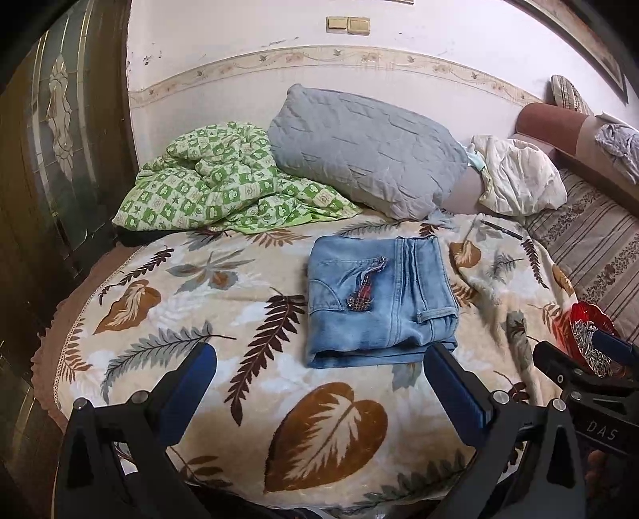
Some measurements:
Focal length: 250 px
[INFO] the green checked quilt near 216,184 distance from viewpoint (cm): 57.6
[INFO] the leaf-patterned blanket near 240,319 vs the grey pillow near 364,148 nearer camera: leaf-patterned blanket
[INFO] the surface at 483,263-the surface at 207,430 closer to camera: surface at 207,430
